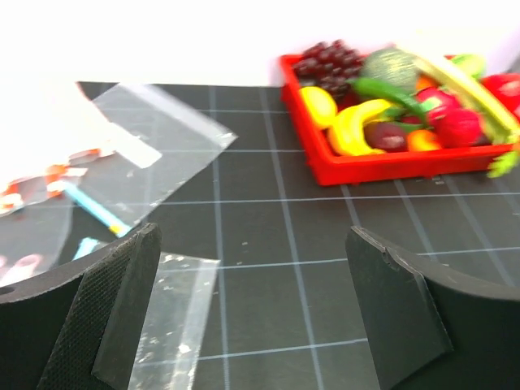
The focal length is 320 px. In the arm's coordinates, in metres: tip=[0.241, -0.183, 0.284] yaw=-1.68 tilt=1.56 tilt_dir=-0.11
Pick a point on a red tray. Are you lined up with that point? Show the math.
Red tray: pixel (333, 170)
Where the gripper would land, going straight down: (224, 363)
Offset right in the picture ≈ 0.148 m
Offset up in the picture ≈ 0.258 m
Picture right, in the arm's axes = (cos(yaw), sin(yaw)) = (cos(-1.68), sin(-1.68)) = (-0.109, -0.994)
Picture up, in the arm's axes = (-sin(yaw), cos(yaw)) = (0.994, -0.109)
Move = offset right × picture right + offset up × picture up = 0.148 × (-0.109, -0.994) + 0.258 × (0.994, -0.109) = (0.240, -0.175) m
New position = tip + move = (0.241, -0.183) + (0.240, -0.175) = (0.481, -0.358) m
Distance to move = √(0.240² + (-0.175)²) = 0.297 m
Lined up (within 0.02 m)? 0.297 ≥ 0.02, so no
